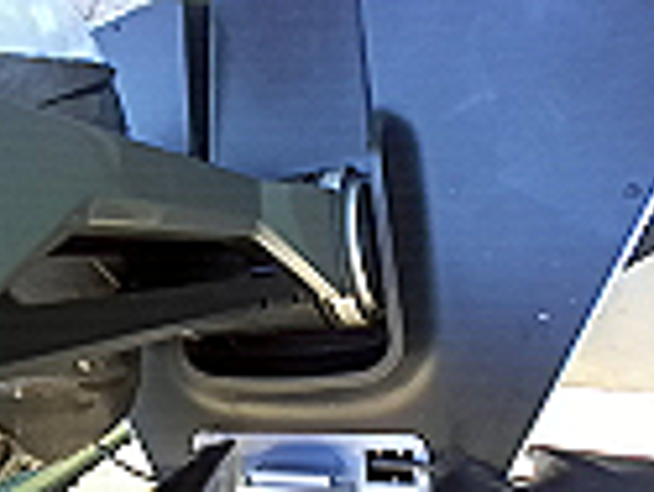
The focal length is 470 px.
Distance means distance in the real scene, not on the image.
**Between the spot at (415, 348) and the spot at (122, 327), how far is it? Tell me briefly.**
Looks like 26.5 cm.

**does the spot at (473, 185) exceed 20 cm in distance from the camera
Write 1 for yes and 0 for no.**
1

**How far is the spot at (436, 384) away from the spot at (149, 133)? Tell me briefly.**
That's roughly 39.1 cm.

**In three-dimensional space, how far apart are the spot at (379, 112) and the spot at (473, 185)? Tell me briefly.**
I'd say 10.3 cm.

